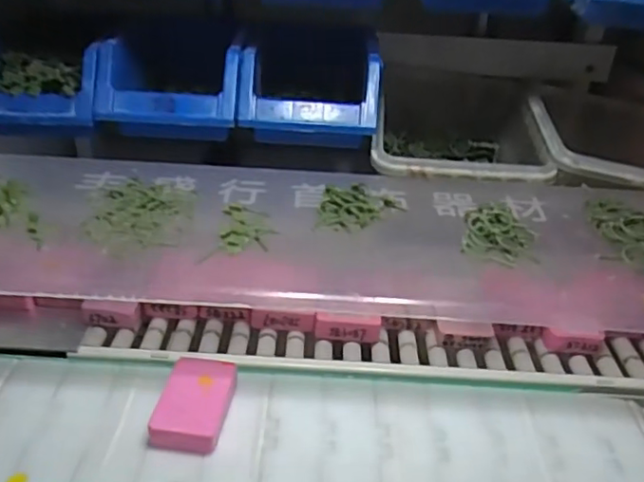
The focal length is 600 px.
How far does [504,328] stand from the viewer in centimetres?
51.1

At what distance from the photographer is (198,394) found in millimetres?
411

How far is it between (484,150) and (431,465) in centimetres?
39.0

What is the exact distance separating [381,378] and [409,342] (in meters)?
0.059

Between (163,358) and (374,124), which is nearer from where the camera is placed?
(163,358)

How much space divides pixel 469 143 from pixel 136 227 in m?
0.400

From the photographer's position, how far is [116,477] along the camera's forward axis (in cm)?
37.3

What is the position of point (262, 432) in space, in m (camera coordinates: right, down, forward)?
(-0.040, 0.130, 0.409)

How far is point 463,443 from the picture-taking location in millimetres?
409

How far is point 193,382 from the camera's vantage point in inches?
16.52

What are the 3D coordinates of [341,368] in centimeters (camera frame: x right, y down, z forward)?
(1.5, 10.0, 47.2)

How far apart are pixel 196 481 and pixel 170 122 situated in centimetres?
30.3

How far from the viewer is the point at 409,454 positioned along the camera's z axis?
399 millimetres

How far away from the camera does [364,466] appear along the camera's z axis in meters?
0.390

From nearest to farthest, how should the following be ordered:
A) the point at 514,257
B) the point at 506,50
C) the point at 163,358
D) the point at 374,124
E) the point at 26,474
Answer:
the point at 26,474 → the point at 514,257 → the point at 163,358 → the point at 374,124 → the point at 506,50

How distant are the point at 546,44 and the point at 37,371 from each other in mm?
587

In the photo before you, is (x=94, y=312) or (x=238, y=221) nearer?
(x=238, y=221)

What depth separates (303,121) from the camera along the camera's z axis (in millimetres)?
536

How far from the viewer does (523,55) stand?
0.657 m

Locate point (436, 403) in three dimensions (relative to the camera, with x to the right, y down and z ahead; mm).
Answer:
(83, 118, 437)

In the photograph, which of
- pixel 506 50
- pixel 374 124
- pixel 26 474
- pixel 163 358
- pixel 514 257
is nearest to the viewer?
pixel 26 474

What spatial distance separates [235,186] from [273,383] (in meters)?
0.165
